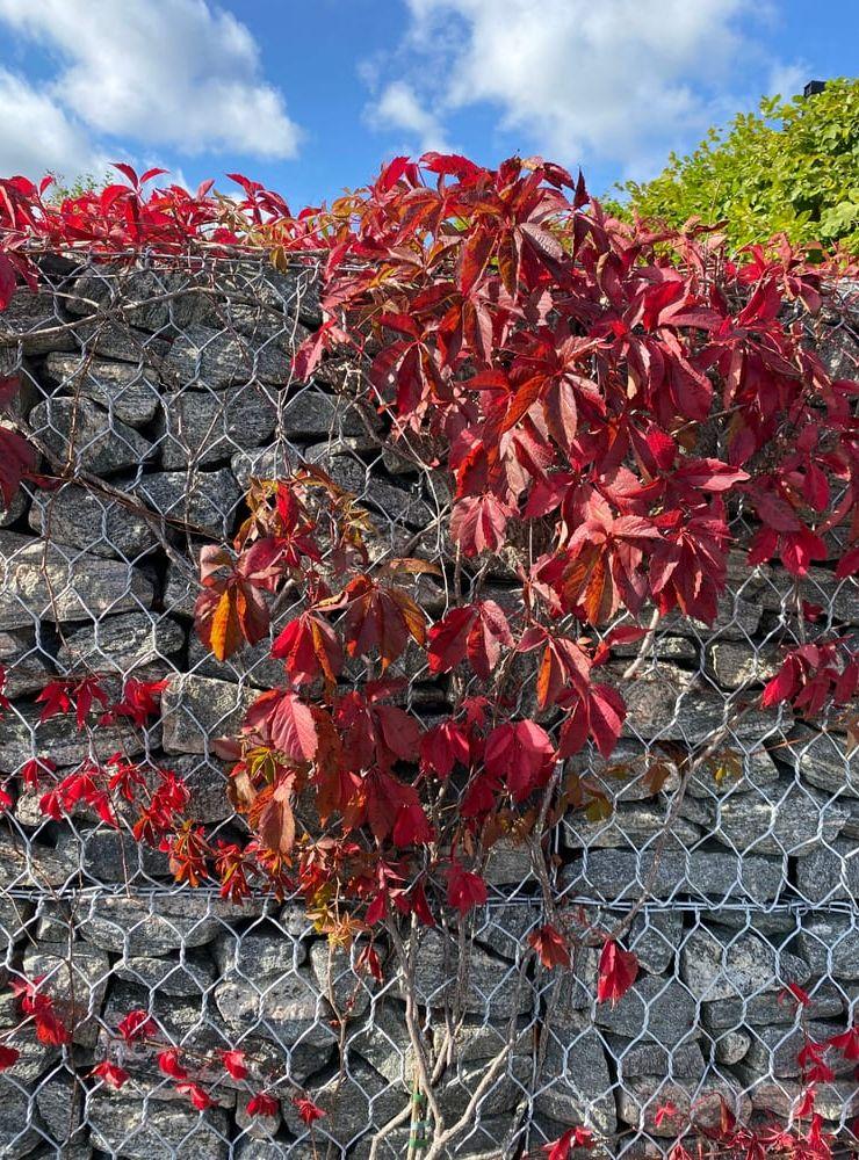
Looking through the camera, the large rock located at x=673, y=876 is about 156 centimetres away.
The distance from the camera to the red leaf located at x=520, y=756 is 138 centimetres.
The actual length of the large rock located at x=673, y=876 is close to 29 centimetres.
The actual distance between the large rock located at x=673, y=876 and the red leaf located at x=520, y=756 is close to 34 centimetres.
